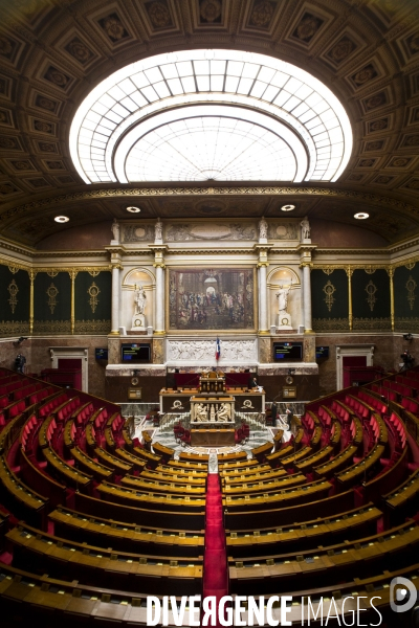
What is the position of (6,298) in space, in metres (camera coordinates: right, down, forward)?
(-10.24, -0.77, 16.17)

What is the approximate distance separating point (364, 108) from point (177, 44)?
17.9 ft

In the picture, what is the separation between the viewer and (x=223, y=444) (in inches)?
454

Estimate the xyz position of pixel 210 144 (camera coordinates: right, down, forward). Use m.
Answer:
(0.02, -6.90, 13.06)

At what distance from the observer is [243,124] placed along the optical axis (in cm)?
1205

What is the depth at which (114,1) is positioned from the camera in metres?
6.44

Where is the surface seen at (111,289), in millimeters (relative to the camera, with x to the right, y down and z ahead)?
(-5512, -1385, 18016)

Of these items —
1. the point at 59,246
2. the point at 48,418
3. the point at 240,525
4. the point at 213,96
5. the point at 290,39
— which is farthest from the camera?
the point at 59,246

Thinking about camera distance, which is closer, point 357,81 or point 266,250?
point 357,81

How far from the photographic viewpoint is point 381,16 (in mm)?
6516

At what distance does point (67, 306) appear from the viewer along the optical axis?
18141 mm

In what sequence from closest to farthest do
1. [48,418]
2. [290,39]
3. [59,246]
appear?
[290,39] → [48,418] → [59,246]

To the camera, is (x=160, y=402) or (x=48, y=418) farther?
(x=160, y=402)

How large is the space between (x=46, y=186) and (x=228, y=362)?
11893 millimetres

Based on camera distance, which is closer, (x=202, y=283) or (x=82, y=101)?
(x=82, y=101)

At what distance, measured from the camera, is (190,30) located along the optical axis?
7.38m

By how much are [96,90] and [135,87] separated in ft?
4.13

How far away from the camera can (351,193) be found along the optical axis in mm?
14695

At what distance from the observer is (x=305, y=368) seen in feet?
54.6

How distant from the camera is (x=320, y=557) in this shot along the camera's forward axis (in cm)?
351

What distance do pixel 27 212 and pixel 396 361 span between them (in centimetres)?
2033

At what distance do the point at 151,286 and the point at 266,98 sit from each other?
10.5m

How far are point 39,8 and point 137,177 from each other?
841 centimetres
